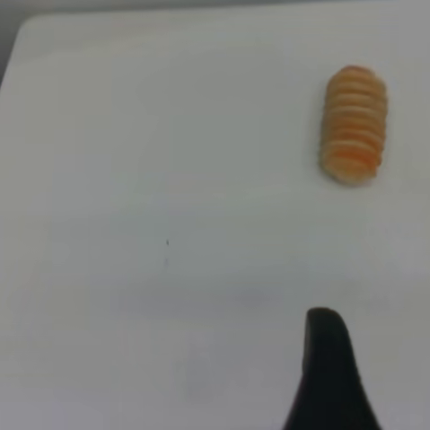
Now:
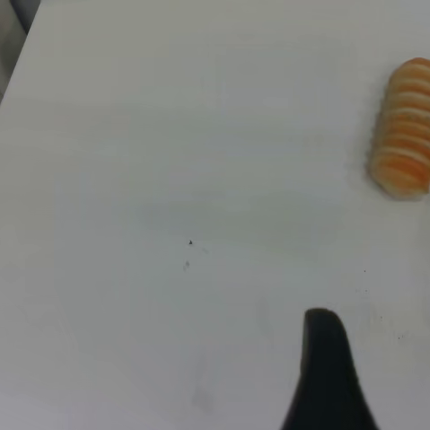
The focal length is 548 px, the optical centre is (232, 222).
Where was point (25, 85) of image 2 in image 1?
[0, 138]
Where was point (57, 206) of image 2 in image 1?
[42, 237]
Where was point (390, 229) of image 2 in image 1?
[349, 213]
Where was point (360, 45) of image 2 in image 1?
[298, 64]
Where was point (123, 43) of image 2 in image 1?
[86, 90]
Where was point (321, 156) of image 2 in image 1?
[278, 160]
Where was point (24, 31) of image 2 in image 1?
out of view
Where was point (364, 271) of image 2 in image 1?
[331, 252]
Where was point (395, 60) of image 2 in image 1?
[330, 72]
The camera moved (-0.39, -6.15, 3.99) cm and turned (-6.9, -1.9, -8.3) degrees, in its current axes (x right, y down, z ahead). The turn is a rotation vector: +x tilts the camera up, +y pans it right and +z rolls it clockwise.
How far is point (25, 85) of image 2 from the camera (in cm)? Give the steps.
Same point in image 1: (0, 138)
Lens distortion: small
Corrected for the turn = (0, 138) rotated by (6.9, 1.9, 8.3) degrees = (34, 38)
Shift in y = 38 - 85 = -47 px
Pixels from centre = 38 - 222 = -184 px
Depth = (focal length * move down - pixels from centre * move ahead) / shift = (548 * (-6.15) - (-184) * 3.99) / (-47) = (-3370.2 - (-734.16)) / (-47) = -2636.04 / (-47) = 56.1 cm
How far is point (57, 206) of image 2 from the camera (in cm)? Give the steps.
Same point in image 1: (42, 237)
Lens distortion: small
Corrected for the turn = (42, 237) rotated by (6.9, 1.9, 8.3) degrees = (65, 145)
Shift in y = 145 - 206 = -61 px
Pixels from centre = 145 - 222 = -77 px
Depth = (focal length * move down - pixels from centre * move ahead) / shift = (548 * (-6.15) - (-77) * 3.99) / (-61) = (-3370.2 - (-307.23)) / (-61) = -3062.97 / (-61) = 50.2 cm
